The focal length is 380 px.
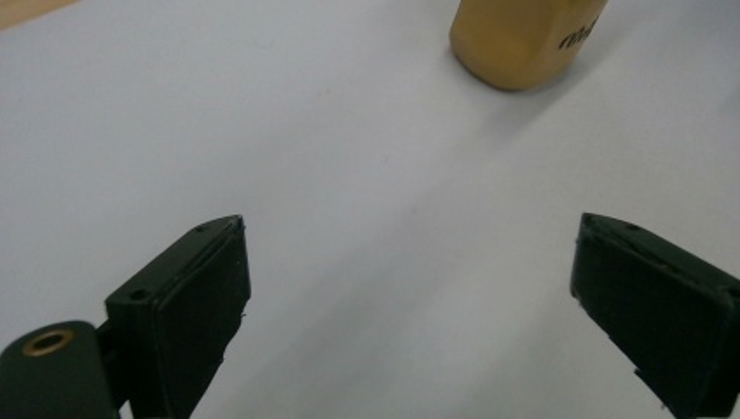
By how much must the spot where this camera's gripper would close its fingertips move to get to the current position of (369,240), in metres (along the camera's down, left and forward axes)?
(0.007, 0.010, 0.065)

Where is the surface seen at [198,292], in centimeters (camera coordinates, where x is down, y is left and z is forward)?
(1.6, 3.3, 7.2)

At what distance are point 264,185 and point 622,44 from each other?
0.251m

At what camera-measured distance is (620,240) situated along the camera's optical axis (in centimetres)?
8.0

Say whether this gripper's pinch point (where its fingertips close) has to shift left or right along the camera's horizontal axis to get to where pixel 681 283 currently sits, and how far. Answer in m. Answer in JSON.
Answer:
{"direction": "right", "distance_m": 0.045}

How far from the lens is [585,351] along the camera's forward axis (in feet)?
0.514

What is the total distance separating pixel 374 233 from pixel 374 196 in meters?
0.020

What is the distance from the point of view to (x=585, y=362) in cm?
15.5

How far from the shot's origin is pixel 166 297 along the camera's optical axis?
6.3 centimetres

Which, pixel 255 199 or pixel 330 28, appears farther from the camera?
pixel 330 28

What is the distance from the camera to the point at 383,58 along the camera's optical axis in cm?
23.9

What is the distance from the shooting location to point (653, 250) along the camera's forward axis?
0.242 ft

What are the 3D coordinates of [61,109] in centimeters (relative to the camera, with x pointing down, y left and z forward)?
(-5.7, 17.4, 21.2)

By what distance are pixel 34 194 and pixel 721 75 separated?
0.401 metres

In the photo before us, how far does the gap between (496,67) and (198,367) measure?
205 mm

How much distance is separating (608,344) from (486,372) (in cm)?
5.5

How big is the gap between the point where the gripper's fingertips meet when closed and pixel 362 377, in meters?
0.071

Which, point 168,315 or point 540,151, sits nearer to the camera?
point 168,315

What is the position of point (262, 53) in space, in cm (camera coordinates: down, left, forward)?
(-9.9, 6.8, 23.8)

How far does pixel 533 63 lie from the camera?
20.2cm

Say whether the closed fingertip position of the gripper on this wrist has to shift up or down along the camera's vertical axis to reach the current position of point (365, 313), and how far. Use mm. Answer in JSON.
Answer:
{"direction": "down", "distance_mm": 37}

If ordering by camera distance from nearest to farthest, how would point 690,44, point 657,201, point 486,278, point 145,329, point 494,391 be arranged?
point 145,329, point 494,391, point 486,278, point 657,201, point 690,44

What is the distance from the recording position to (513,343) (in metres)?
0.158

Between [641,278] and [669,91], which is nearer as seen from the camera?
[641,278]

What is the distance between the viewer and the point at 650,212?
190 millimetres

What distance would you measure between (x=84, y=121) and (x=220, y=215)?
10.4 centimetres

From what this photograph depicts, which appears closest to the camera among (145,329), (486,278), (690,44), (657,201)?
(145,329)
